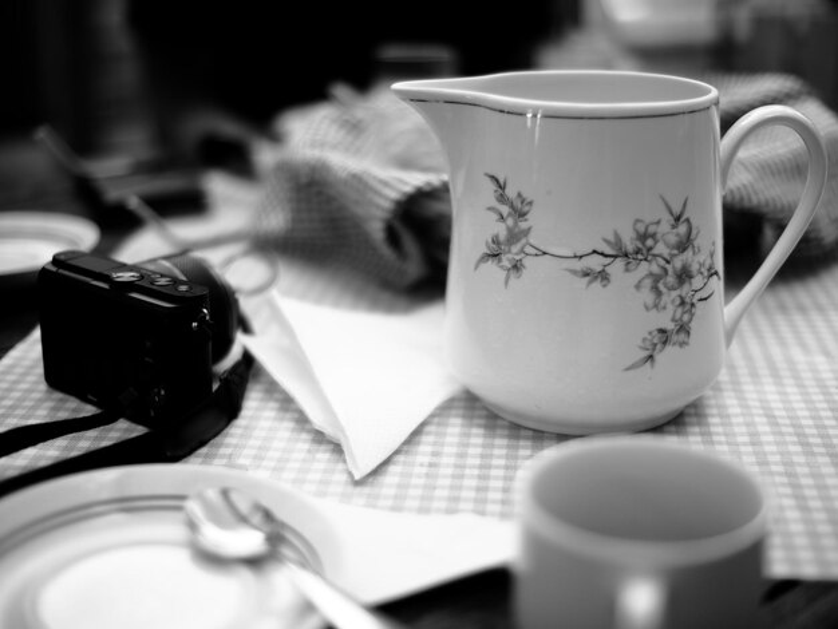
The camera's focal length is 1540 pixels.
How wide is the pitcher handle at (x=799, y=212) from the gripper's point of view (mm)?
Just about 41 millimeters.

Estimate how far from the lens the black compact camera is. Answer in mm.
Roughly 644 millimeters.

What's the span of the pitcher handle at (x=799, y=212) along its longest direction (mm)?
Around 105 millimeters, longest side.

